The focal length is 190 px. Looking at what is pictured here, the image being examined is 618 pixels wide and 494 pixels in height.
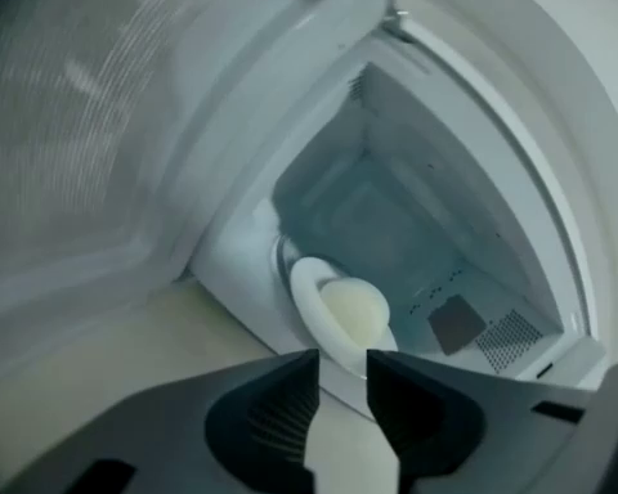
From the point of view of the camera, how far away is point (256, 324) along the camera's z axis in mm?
157

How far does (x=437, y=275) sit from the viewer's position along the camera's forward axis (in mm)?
325

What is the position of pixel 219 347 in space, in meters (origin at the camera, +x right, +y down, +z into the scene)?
(-0.076, 0.081, 0.147)

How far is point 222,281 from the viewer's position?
0.509 ft

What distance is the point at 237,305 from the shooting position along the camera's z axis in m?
0.157

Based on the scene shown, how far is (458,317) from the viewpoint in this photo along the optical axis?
0.693 ft

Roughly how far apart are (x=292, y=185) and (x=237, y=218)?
4.65 inches

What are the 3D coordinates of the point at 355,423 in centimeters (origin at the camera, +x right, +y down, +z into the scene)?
(4.0, 18.5, 15.4)

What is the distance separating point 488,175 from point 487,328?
0.194m

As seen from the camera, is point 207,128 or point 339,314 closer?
point 207,128

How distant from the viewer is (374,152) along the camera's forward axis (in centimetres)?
28.0

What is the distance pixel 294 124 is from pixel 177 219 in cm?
8.6

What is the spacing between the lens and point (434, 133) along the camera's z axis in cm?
9.7

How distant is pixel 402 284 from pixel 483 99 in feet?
1.098

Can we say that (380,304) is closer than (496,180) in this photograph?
No

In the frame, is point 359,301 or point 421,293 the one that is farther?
point 421,293

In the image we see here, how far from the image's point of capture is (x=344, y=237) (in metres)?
0.367
